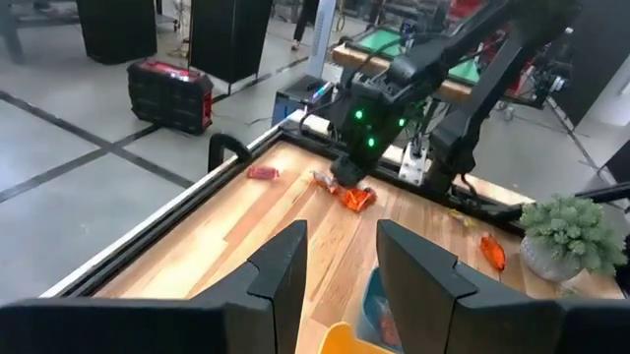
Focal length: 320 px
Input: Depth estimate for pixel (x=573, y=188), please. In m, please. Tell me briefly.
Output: Depth: 2.99 m.
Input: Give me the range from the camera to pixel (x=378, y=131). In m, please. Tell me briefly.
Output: Maybe 0.51 m.
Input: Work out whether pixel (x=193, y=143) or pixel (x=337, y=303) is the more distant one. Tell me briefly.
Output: Pixel (x=193, y=143) is more distant.
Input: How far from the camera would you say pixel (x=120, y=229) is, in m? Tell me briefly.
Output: Estimated at 1.55 m.
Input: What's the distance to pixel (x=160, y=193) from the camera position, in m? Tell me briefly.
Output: Estimated at 1.81 m.
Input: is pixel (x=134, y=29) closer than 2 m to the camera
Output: no
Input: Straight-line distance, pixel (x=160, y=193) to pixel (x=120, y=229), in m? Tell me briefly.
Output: approx 0.31 m
